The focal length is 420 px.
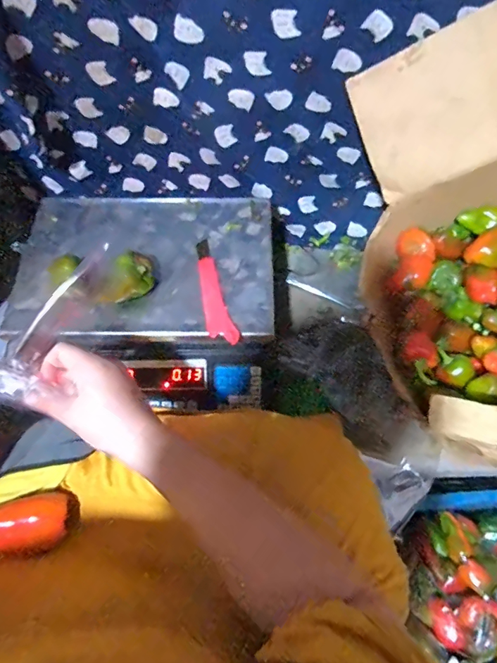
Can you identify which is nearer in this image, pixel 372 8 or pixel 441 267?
pixel 372 8

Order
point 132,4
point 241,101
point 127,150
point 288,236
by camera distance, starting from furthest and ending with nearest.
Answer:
point 288,236, point 127,150, point 241,101, point 132,4

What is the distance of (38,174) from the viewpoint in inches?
25.76

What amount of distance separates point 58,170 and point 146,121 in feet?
0.55

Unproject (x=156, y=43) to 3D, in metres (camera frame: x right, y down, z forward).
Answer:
(-0.105, -0.329, 0.481)

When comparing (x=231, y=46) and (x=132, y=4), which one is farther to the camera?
(x=231, y=46)

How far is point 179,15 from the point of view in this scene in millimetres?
458

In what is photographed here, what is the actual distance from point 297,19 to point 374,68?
11.0cm

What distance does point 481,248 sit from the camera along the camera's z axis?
21.82 inches

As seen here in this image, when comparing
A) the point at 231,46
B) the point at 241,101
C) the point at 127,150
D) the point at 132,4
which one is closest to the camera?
the point at 132,4

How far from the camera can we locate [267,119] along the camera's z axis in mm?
588

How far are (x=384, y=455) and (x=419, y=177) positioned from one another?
0.38m

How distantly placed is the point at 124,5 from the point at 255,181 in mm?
279

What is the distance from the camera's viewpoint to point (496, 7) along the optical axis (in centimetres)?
45.4

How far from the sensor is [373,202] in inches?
27.76

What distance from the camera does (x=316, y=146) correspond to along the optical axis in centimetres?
62.6

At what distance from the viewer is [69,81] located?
20.88 inches

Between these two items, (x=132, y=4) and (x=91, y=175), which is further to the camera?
(x=91, y=175)

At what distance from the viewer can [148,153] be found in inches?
24.96

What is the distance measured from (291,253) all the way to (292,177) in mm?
127

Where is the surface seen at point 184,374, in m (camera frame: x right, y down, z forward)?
(-0.082, 0.055, 0.540)

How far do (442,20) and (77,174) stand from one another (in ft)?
1.73

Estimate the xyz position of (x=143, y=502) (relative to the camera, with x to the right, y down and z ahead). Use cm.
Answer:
(-10.8, 17.5, 43.3)
